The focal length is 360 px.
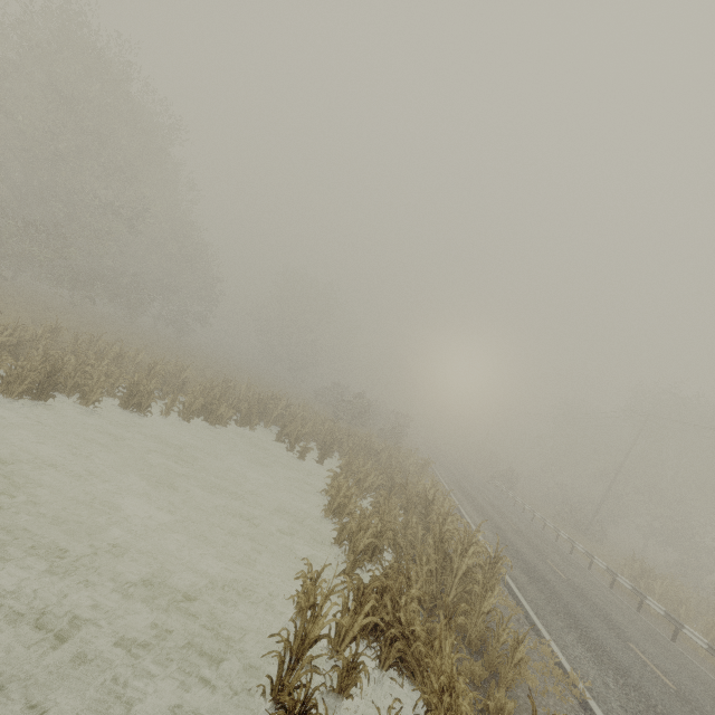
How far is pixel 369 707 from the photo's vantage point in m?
6.18

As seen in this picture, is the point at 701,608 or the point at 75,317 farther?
the point at 75,317

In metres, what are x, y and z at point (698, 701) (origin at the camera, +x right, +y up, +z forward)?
(9.05, -9.11, 9.48)

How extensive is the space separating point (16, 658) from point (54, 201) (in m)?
26.3

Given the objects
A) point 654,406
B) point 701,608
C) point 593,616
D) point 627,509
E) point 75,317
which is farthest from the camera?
point 654,406

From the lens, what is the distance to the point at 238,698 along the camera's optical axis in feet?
17.6

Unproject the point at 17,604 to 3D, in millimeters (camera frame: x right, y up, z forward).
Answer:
(-5011, -3645, 5266)

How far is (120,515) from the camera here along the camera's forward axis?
8.27 m

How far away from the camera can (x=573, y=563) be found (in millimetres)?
19172

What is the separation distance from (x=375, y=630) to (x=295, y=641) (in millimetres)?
1595

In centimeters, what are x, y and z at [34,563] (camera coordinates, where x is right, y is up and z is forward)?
(-548, -349, 606)

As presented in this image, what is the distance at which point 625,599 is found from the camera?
17547 millimetres

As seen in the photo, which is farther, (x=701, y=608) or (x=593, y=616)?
(x=701, y=608)

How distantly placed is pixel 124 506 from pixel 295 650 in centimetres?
555

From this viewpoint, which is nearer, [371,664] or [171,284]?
[371,664]

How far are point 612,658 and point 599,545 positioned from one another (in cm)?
2554

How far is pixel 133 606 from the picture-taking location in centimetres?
611

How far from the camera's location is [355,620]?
21.2 ft

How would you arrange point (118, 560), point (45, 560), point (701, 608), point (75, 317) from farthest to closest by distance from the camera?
point (75, 317), point (701, 608), point (118, 560), point (45, 560)

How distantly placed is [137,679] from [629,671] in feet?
38.5
